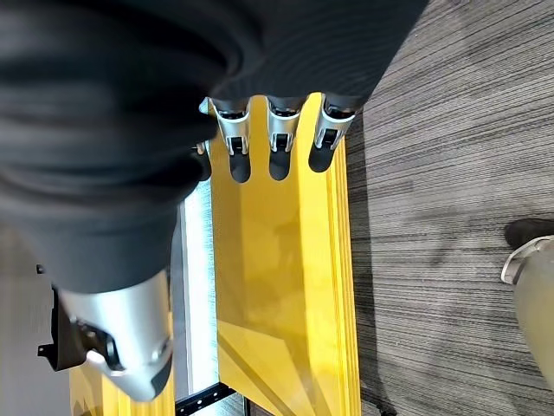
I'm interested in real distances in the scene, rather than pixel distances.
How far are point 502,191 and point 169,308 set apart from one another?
1.915 feet

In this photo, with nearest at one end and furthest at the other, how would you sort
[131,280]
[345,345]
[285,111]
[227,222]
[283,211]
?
1. [131,280]
2. [285,111]
3. [345,345]
4. [283,211]
5. [227,222]

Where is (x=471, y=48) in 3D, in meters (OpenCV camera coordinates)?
(0.373, -0.309, 0.487)

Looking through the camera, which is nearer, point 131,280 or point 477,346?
point 131,280

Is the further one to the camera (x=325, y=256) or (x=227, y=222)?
(x=227, y=222)

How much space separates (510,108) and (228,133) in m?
0.547

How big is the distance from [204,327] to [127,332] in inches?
35.72

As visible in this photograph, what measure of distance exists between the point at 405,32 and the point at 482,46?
603 millimetres

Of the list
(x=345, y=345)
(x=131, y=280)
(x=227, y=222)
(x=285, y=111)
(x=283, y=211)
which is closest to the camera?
(x=131, y=280)

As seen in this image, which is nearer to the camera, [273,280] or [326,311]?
[326,311]

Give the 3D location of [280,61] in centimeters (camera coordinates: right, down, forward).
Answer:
(0.4, -3.8, 6.5)

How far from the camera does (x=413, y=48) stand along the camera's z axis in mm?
554

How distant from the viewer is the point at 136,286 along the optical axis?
0.217 feet

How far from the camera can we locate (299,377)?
1.738ft

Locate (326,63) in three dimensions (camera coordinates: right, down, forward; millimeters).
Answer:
(16, -39, 68)

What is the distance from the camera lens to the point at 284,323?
1.848 feet

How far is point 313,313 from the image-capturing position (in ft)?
1.641

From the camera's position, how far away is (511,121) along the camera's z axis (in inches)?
17.88

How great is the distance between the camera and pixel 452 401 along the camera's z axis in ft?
1.668

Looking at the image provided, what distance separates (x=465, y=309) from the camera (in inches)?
19.58

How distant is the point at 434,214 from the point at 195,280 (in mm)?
747

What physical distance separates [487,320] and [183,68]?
0.621 m

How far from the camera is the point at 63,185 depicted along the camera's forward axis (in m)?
0.049
